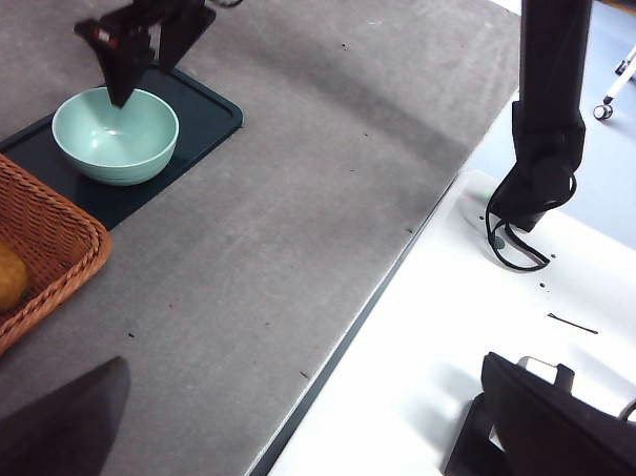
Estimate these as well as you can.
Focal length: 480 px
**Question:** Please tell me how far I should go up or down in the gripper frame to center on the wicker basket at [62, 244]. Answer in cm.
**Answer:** down 7 cm

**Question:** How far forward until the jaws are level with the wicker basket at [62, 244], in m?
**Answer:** 0.30 m

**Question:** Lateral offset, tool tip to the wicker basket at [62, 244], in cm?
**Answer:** left 22 cm

